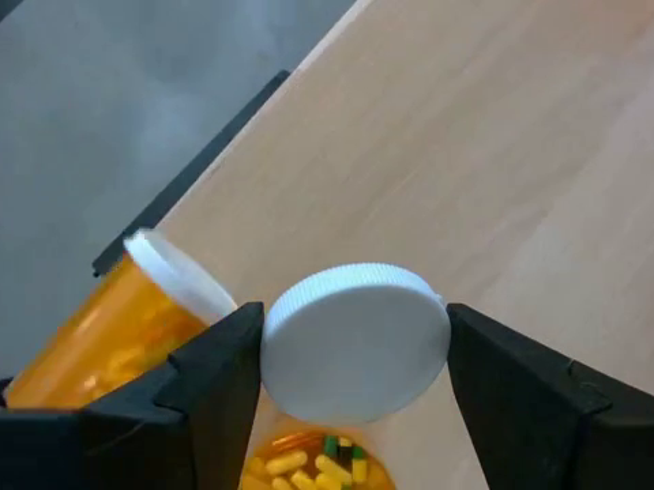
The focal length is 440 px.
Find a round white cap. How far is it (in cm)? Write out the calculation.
Pixel: (356, 324)
Edge pixels: (262, 345), (448, 345)
Size in the image = 448 - 262 = 186 px
Physical size ≈ 4.2 cm
Distance = focal length · physical size / size in the image = 440 · 4.2 / 186 = 9.9 cm
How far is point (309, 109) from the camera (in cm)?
19.0
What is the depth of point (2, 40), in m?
1.297
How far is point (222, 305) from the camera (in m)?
0.149
